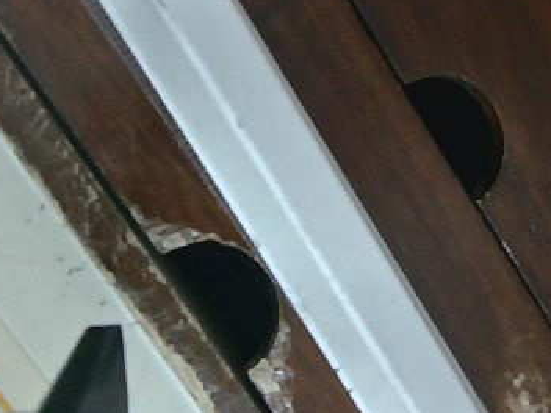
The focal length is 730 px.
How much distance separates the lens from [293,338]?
20.0 cm

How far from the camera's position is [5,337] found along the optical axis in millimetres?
194

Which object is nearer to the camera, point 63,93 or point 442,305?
point 63,93

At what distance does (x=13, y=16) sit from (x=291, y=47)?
70 millimetres

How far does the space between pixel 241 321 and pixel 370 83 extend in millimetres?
73

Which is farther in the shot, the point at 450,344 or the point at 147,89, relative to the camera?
the point at 450,344

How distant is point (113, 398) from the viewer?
13.2 centimetres

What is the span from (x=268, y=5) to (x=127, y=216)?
66 mm

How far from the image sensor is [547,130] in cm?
20.7

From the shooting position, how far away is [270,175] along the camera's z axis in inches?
6.54

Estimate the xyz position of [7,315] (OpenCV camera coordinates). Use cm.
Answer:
(-6.9, 2.8, 19.3)

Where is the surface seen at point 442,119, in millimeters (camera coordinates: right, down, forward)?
(47, -24, 203)

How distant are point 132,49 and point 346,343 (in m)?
0.09

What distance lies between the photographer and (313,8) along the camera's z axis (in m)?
0.19

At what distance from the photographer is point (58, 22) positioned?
0.18 metres

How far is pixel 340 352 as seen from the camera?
19.7cm

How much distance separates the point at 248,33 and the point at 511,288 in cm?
10.9

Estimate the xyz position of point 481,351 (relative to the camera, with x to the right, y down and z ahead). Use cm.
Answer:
(5.9, 4.1, 21.3)

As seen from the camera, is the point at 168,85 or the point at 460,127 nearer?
the point at 168,85

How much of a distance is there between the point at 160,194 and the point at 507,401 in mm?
117

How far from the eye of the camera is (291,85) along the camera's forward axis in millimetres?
193
